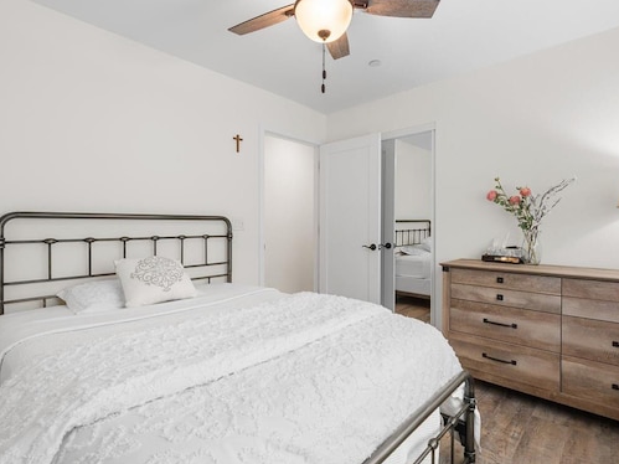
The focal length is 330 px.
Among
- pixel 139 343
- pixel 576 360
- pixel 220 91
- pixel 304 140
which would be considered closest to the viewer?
pixel 139 343

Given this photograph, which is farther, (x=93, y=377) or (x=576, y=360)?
(x=576, y=360)

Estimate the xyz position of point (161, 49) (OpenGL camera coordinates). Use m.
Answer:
(-1.18, 1.48, -2.76)

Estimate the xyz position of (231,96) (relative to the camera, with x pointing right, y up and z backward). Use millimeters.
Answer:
(-744, 1318, -3266)

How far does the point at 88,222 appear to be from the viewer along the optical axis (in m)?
2.49

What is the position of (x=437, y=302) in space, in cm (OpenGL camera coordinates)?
(126, -68, -320)

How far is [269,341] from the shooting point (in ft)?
4.54

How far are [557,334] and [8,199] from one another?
3.62 meters

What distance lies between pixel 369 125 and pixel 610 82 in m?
2.12

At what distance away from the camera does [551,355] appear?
215 centimetres

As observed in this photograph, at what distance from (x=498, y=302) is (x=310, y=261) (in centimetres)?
309

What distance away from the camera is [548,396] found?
216 cm

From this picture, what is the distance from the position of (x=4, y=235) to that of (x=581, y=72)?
4.09 meters

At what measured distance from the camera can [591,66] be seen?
7.56ft

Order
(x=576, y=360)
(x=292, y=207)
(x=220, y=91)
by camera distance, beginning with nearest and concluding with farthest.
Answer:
(x=576, y=360) < (x=220, y=91) < (x=292, y=207)

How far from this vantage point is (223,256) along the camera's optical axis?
3.27m

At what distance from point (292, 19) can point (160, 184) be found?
163 cm

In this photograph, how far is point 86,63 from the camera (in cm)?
245

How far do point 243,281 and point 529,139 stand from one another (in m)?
2.87

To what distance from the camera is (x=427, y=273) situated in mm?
3419

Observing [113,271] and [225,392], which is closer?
[225,392]

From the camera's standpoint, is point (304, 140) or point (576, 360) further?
point (304, 140)

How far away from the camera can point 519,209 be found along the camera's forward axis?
2600mm
